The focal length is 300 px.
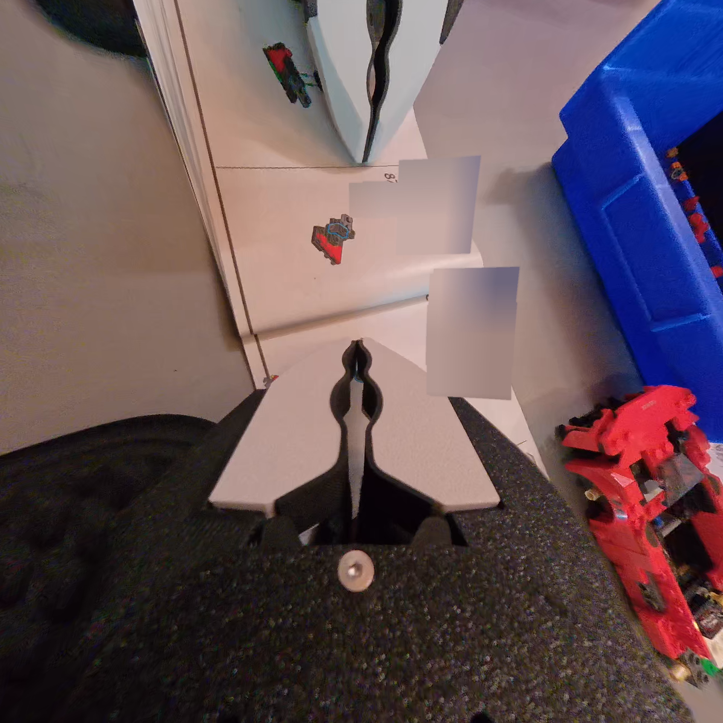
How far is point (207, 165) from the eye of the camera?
144mm

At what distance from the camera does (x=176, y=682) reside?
0.128 ft

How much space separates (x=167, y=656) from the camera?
0.041 m

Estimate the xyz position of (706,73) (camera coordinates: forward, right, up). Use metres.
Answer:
(0.181, 0.205, 0.171)

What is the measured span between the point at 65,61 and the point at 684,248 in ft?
0.990

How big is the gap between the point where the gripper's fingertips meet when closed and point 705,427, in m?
0.182

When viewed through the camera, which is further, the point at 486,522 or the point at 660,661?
the point at 660,661

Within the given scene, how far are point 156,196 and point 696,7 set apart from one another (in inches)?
10.36

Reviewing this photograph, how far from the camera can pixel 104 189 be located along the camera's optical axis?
132 millimetres

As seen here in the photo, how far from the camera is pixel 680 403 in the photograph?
148mm

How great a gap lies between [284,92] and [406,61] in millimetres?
66

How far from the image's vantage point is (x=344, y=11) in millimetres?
123

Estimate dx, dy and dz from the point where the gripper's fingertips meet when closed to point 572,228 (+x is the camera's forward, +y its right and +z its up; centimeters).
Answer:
(6.0, 14.4, 8.0)

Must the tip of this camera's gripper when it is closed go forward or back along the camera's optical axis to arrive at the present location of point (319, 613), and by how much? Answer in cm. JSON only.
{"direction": "back", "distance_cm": 9.9}

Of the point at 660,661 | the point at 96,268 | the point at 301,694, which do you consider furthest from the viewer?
the point at 660,661

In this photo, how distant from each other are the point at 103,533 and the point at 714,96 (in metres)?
0.404

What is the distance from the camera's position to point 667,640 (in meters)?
0.137

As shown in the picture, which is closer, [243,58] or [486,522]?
[486,522]

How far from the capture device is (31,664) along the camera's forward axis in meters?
0.085

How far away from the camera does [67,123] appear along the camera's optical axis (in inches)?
5.28

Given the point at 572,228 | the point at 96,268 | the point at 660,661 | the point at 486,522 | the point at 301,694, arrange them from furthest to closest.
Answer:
1. the point at 572,228
2. the point at 660,661
3. the point at 96,268
4. the point at 486,522
5. the point at 301,694

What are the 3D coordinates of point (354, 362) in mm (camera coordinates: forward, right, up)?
(124, -3, 0)

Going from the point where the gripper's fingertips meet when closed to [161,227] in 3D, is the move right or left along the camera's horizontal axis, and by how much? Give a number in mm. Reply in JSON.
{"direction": "left", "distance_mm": 88}

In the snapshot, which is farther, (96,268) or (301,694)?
(96,268)

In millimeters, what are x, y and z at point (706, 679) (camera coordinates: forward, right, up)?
(142, 161, -148)

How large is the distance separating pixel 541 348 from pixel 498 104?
17.4cm
